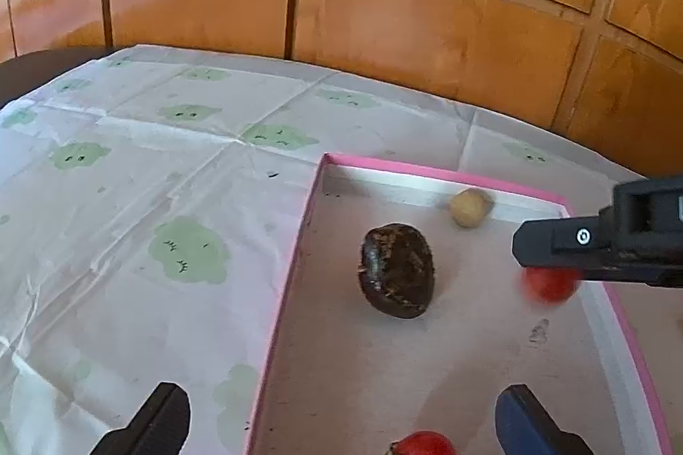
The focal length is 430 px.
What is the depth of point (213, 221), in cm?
26.7
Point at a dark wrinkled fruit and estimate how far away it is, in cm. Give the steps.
Position in the image: (396, 258)
Opposite edges: (396, 223), (396, 316)
Size in pixels = 316 − 223 = 93 px
Real size ≈ 4.6 cm
Depth = focal length × real size ÷ size in pixels = 430 × 4.6 ÷ 93 = 21.3 cm
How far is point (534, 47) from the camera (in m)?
0.423
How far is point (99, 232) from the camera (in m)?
0.249
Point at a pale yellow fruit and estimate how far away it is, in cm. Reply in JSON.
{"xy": [469, 208], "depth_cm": 27.2}
